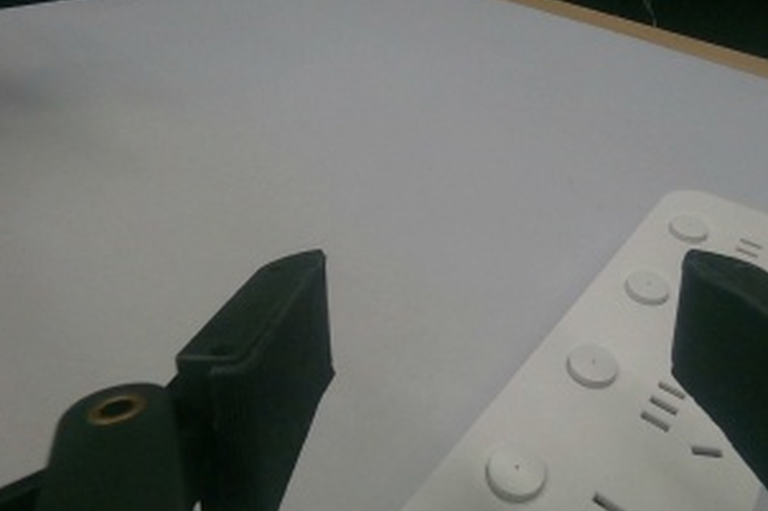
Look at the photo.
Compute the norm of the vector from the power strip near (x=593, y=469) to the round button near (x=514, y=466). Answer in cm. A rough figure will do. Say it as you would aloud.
two centimetres
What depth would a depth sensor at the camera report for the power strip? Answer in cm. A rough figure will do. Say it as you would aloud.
fourteen centimetres
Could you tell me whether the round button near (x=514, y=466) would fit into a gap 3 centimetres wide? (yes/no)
yes
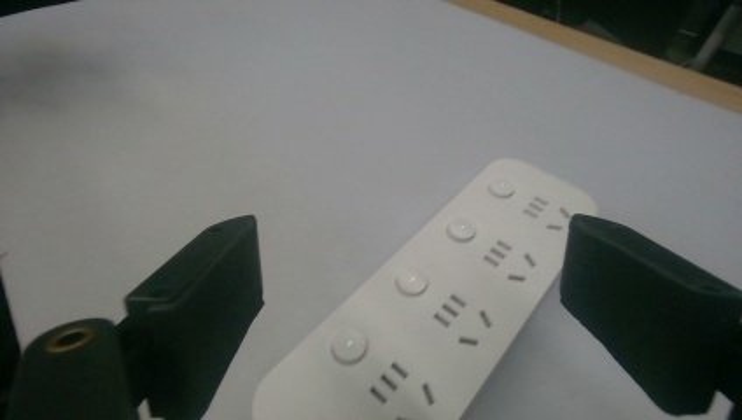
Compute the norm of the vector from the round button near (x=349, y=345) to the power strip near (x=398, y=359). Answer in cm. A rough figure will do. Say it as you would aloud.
two centimetres
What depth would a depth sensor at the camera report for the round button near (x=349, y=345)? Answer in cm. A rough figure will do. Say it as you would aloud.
sixteen centimetres
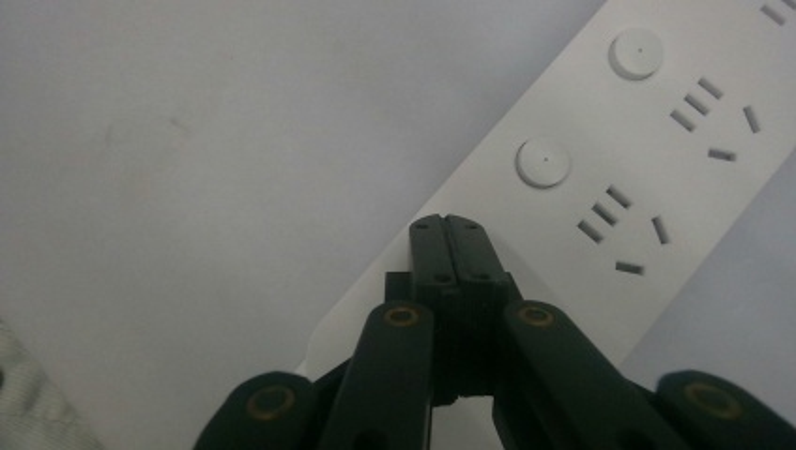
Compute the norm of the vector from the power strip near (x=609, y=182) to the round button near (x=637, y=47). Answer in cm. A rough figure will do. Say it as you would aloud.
four centimetres
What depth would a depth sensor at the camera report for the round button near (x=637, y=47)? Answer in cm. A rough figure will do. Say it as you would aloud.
eleven centimetres
